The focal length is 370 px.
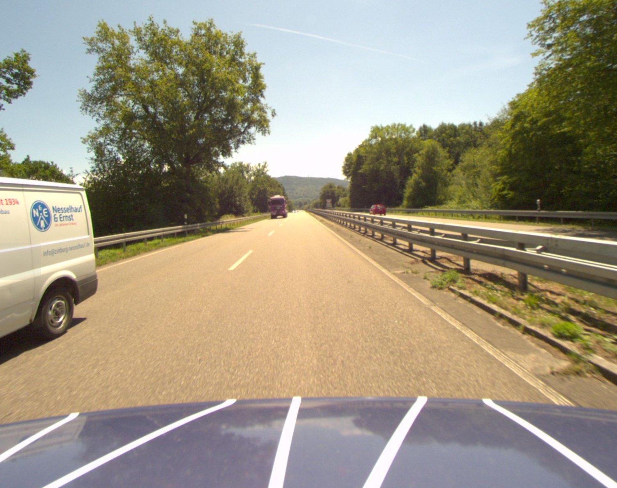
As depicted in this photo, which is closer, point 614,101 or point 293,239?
point 293,239

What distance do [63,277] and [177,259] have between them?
7903 millimetres

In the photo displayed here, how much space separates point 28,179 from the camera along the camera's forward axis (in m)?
47.6

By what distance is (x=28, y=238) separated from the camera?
4.11m

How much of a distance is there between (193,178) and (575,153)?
28322mm

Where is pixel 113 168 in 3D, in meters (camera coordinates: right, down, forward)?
(-15.58, -5.95, 28.62)

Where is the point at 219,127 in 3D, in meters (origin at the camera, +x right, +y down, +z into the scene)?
(-7.34, -9.53, 29.50)

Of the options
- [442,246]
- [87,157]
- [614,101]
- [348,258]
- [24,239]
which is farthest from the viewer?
[87,157]

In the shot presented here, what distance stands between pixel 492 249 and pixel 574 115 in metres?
16.1

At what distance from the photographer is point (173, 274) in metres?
9.77

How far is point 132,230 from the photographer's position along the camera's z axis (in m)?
23.8

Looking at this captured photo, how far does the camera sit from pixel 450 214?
124 feet

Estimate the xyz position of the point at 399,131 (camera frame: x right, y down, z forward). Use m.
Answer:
(16.59, -20.68, 66.83)

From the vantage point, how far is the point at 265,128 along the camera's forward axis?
3034 centimetres

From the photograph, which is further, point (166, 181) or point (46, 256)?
point (166, 181)

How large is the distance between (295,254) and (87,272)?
8180mm

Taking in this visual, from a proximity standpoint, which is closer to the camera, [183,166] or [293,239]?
[293,239]

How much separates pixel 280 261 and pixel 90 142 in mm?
27186

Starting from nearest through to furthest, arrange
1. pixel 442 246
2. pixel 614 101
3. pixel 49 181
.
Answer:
pixel 442 246
pixel 614 101
pixel 49 181

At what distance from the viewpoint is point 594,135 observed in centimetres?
2038

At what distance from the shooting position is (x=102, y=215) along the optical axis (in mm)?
22931

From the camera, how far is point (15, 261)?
12.9 ft

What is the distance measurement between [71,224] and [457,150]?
82.6 m
